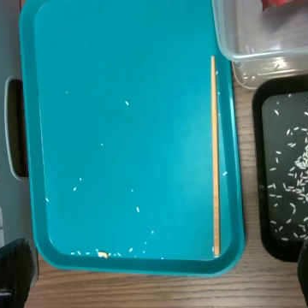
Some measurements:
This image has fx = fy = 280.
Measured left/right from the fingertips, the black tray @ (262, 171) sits 11.1 centimetres to the right.
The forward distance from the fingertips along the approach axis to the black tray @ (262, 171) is 21.0 centimetres.
